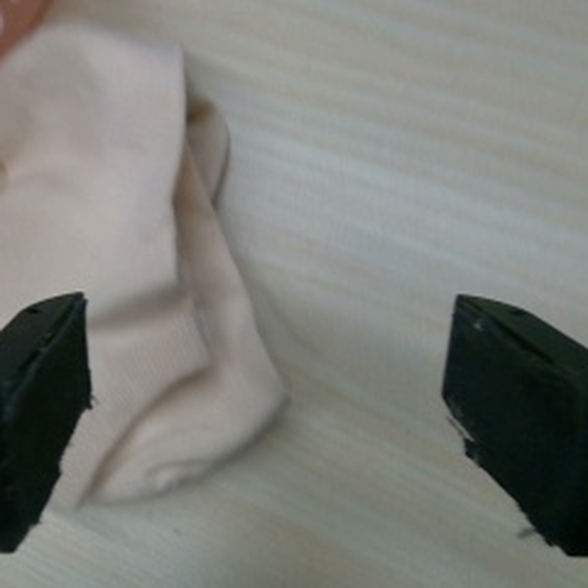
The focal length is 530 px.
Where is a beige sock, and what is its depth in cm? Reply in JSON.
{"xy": [77, 104], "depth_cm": 19.6}
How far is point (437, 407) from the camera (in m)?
0.166
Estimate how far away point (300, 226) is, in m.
0.183
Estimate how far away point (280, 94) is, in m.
0.194
